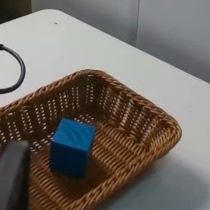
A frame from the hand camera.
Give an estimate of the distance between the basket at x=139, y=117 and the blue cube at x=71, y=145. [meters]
approx 0.134 meters

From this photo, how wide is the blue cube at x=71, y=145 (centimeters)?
I'd put it at 5.3 centimeters.

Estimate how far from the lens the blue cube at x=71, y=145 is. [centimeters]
It's roughly 60.9 centimeters from the lens.

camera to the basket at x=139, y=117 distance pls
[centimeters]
68.7 centimeters, roughly.

